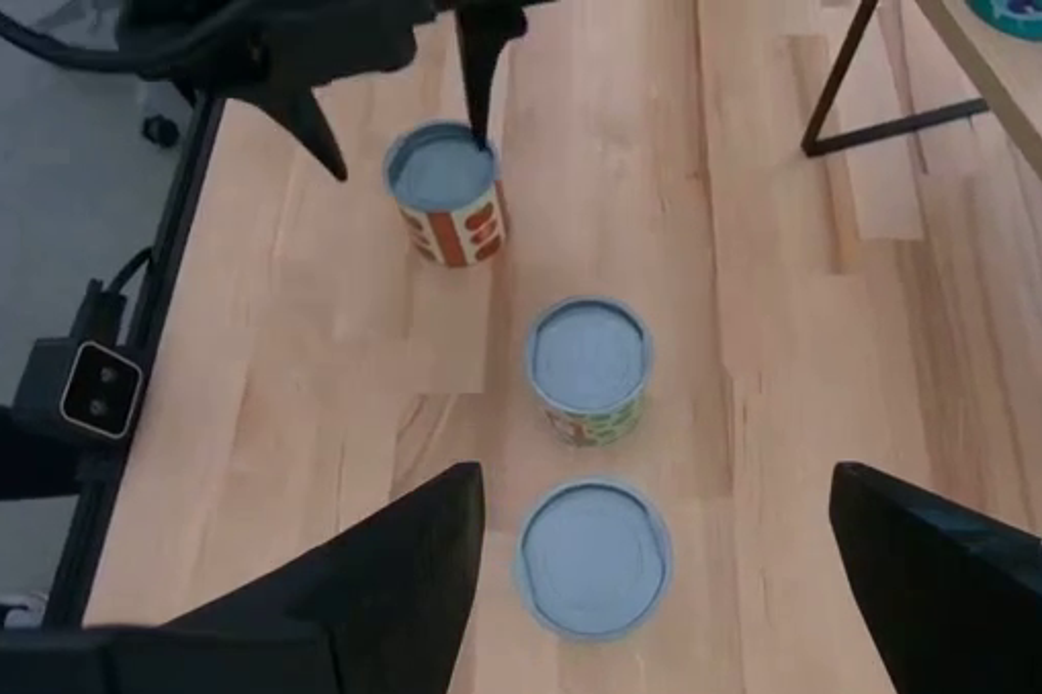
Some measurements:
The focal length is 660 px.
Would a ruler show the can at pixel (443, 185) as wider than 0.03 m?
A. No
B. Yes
B
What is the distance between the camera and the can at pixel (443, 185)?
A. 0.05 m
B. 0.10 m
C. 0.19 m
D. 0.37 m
D
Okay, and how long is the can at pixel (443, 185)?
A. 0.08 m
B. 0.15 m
A
